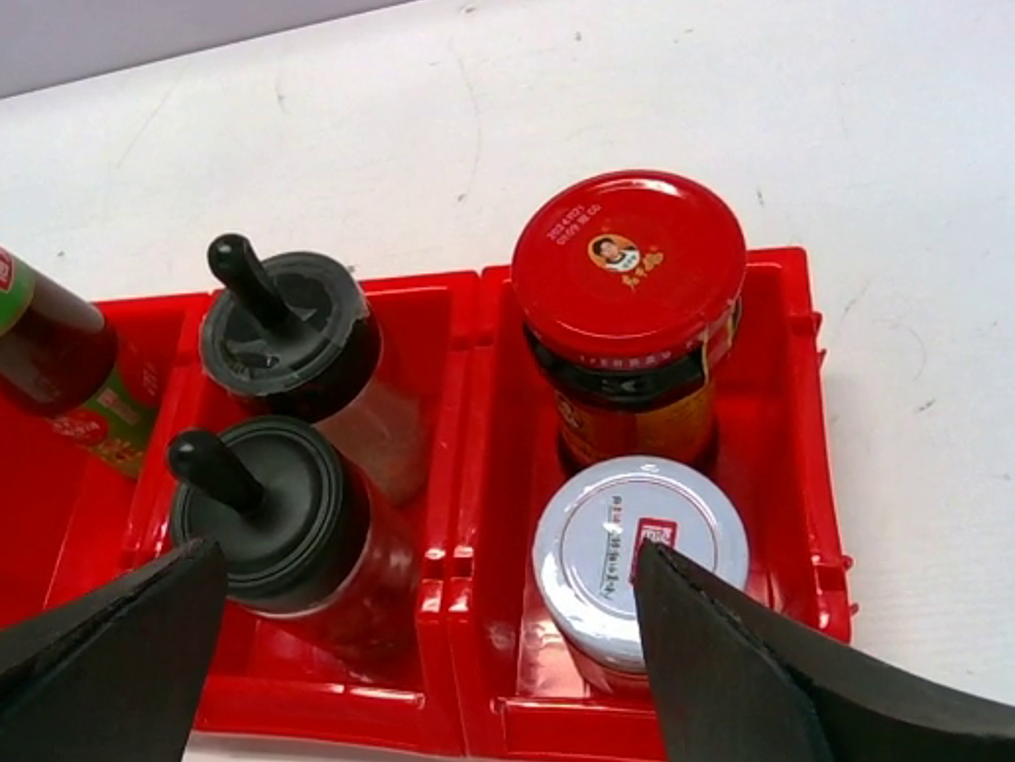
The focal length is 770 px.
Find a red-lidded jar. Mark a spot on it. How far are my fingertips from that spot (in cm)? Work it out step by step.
Where the fingertips would meet: at (428, 560), depth ≈ 14.9 cm
Red-lidded jar: at (628, 266), depth ≈ 21.5 cm
Forward = object depth - fingertip depth = 21.5 - 14.9 = 6.6 cm
Right of the fingertips ≈ 5.3 cm
Down from the fingertips ≈ -7.5 cm
Total distance = sqrt(forward^2 + right^2 + down^2) = sqrt(6.6^2 + 5.3^2 + (-7.5)^2) = 11.3 cm
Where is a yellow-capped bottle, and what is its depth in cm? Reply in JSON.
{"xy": [30, 335], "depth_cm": 29.2}
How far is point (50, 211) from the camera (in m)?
0.510
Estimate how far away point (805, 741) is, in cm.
7.7
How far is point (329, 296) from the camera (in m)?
0.272
